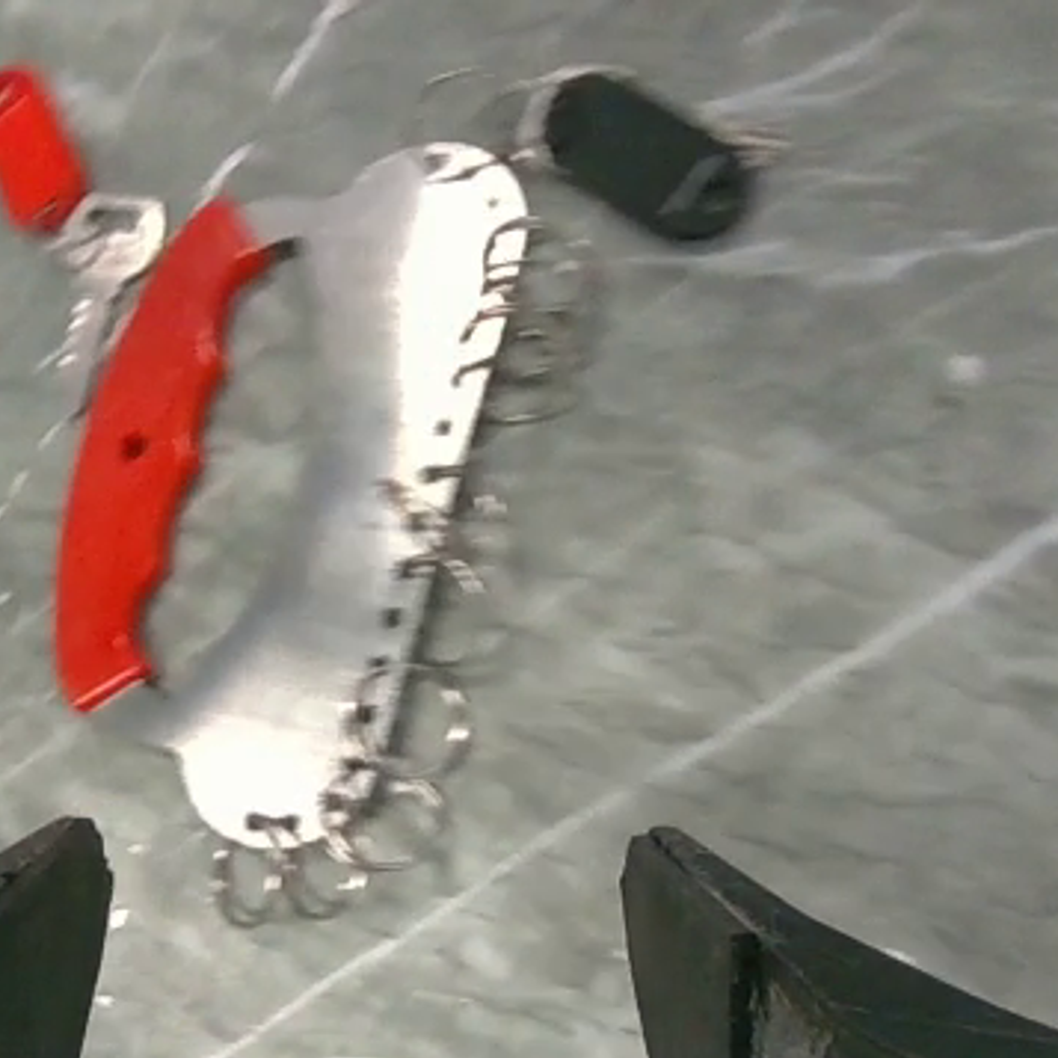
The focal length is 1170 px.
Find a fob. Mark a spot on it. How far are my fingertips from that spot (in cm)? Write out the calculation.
Where the fingertips would meet: at (386, 835), depth ≈ 14.9 cm
Fob: at (620, 146), depth ≈ 23.5 cm
Ahead = object depth - fingertip depth = 23.5 - 14.9 = 8.6 cm
Right of the fingertips ≈ 4.6 cm
Down from the fingertips ≈ -13.0 cm
Total distance = √(ahead² + right² + down²) = √(8.6² + 4.6² + (-13.0)²) = 16.3 cm
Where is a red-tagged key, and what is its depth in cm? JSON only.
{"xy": [37, 170], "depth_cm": 27.6}
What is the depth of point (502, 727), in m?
0.229
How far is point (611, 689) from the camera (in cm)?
22.4
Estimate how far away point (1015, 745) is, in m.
0.202
